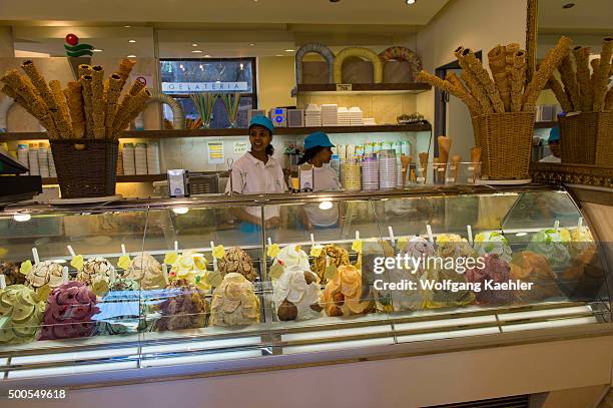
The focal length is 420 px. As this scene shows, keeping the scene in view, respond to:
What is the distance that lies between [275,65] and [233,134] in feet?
4.91

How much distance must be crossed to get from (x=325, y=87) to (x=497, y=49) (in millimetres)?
3095

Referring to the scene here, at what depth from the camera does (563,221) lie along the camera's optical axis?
2.15 metres

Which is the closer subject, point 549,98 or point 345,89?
point 549,98

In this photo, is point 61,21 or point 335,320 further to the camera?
point 61,21

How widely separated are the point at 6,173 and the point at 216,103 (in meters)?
3.78

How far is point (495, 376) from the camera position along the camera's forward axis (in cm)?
178

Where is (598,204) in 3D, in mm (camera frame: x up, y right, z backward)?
(0, 1415, -2051)

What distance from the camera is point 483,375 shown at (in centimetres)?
178

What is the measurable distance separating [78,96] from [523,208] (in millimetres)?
2262

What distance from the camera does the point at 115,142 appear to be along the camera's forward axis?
2041 millimetres

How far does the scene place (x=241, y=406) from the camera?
64.4 inches

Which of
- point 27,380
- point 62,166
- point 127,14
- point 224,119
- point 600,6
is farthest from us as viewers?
point 224,119

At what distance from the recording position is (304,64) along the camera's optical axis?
5375mm

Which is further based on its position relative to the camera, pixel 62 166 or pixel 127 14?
pixel 127 14

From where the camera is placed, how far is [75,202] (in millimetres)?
1947

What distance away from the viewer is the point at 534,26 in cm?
299

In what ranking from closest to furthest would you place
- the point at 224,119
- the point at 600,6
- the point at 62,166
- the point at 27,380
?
the point at 27,380 < the point at 62,166 < the point at 600,6 < the point at 224,119

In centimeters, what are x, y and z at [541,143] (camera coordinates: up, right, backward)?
(39, 153, -276)

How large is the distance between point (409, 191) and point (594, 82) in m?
1.23

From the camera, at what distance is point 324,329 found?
1.77 meters

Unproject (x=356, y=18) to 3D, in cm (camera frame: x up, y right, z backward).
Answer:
(216, 58, -493)

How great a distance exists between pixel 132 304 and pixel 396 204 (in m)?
1.31
